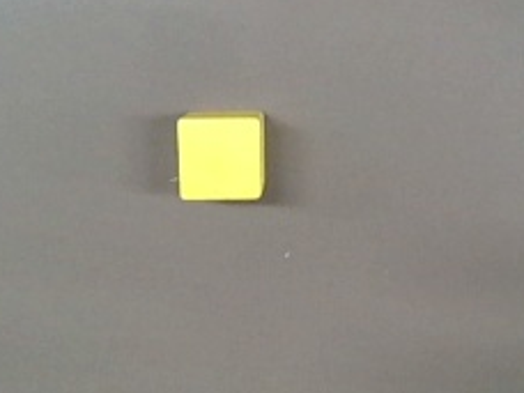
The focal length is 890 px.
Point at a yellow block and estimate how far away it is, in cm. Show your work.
Pixel: (221, 145)
Opposite edges: (220, 113), (220, 201)
Size in pixels = 201 - 113 = 88 px
Actual size: about 5.2 cm
Distance from the camera = focal length * actual size / size in pixels = 890 * 5.2 / 88 = 52.6 cm
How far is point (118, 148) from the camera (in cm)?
58.5
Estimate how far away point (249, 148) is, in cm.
53.3
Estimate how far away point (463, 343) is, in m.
0.601
